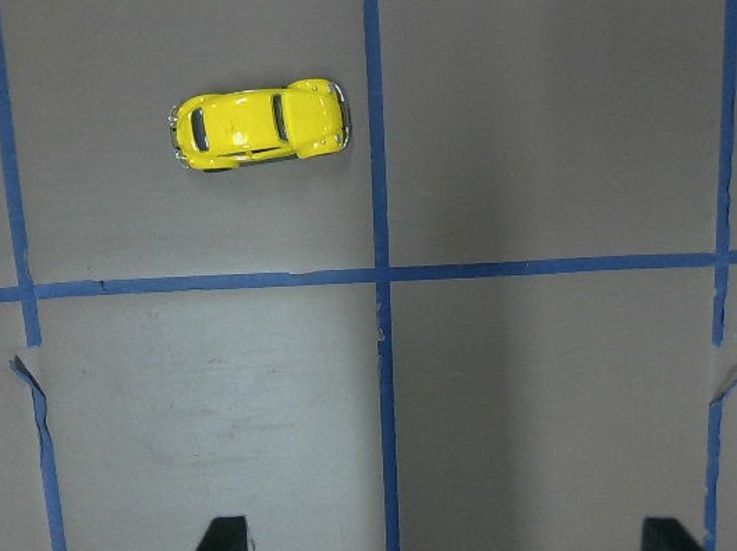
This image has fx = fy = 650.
Q: What's the lateral misalignment of the yellow beetle car located at (220, 131) relative to the jaws?
a: left by 4.6 inches b: right by 4.6 inches
A: a
Q: vertical distance from gripper axis to the yellow beetle car located at (220, 131) (gripper frame)?
a: up by 5.3 inches b: down by 5.3 inches
A: a
Q: What forward distance along the approach axis separates the fingertips from the yellow beetle car located at (220, 131)?
a: 18.7 inches b: 2.8 inches c: 5.3 inches d: 9.9 inches
A: d
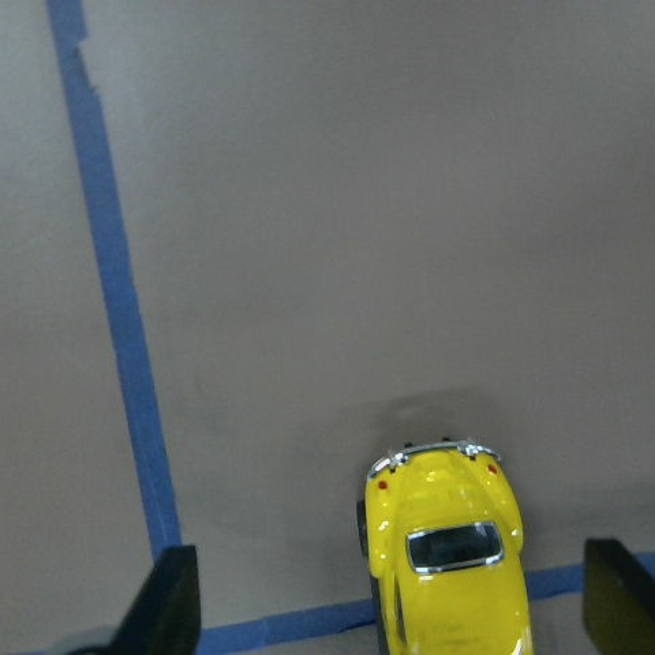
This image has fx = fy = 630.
Q: What's the lateral misalignment of the yellow beetle car located at (438, 511) relative to the jaws?
A: Right by 0.7 inches
Q: vertical distance from gripper axis to the yellow beetle car located at (438, 511) (gripper frame)?
A: Up by 0.1 inches
Q: What forward distance along the approach axis separates the fingertips from the yellow beetle car located at (438, 511)?
A: 0.9 inches
